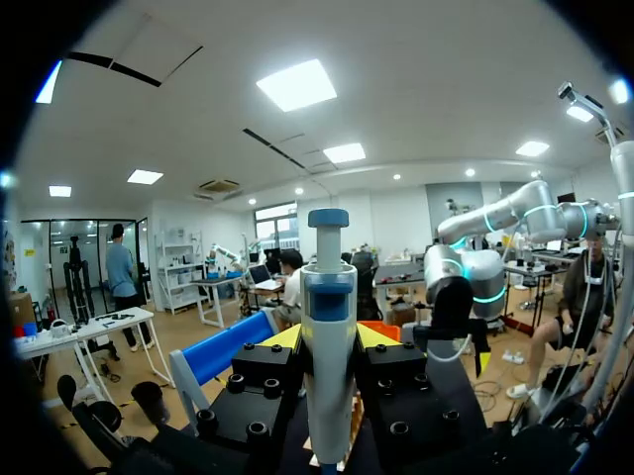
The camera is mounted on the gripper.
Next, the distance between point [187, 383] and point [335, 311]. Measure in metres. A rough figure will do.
0.3 m.
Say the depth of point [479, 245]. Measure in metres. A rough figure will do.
2.0 m.
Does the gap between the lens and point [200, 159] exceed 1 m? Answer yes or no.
Yes.
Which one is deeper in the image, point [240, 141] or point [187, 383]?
Point [240, 141].
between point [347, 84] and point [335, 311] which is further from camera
Point [347, 84].
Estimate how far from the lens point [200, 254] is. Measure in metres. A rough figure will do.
4.5 m.
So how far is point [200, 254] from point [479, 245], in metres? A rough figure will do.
5.5 m.
